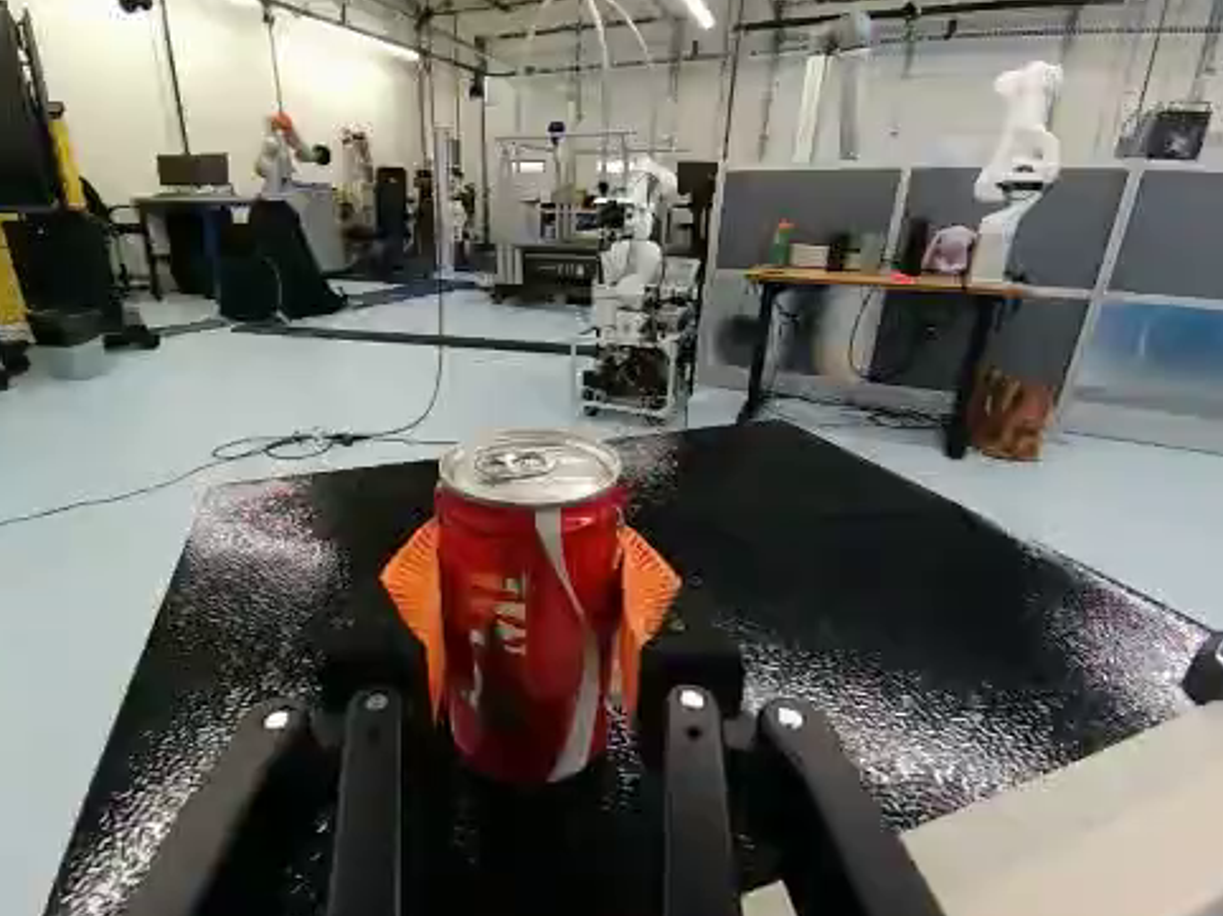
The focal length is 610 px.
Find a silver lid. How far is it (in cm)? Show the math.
Position in the image: (518, 465)
Edges: (440, 468), (620, 468)
Span in pixels = 620 − 440 = 180 px
Physical span ≈ 5.5 cm
Depth = focal length × physical span ÷ span in pixels = 610 × 5.5 ÷ 180 = 18.6 cm
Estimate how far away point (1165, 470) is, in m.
2.531
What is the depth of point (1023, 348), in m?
2.904
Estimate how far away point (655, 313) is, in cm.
294.5
